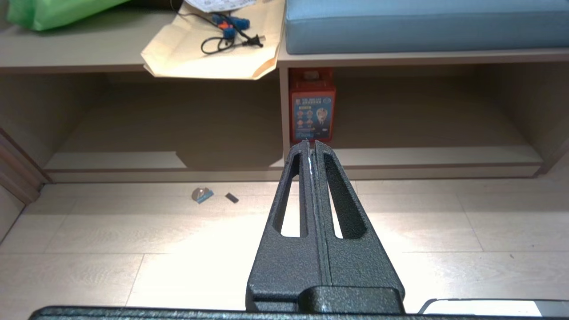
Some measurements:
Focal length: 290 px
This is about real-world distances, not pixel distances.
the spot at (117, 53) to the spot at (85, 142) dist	46 cm.
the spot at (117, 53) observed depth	69 cm.
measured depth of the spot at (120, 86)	120 cm.
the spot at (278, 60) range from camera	64 cm.
